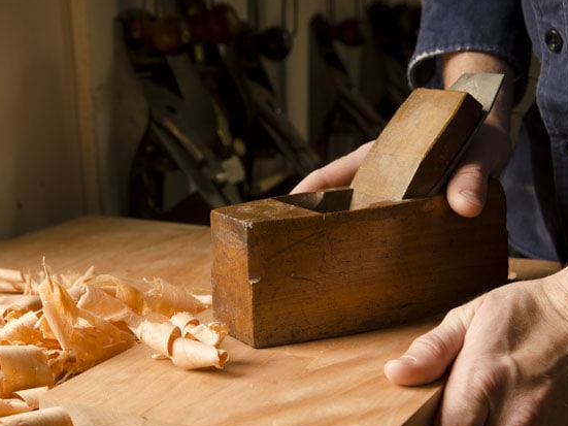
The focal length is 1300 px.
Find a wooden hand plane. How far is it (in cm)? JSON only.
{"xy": [365, 235], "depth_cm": 78.5}
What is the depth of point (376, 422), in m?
0.67
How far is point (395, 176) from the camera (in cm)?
81.0
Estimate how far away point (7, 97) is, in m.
1.16
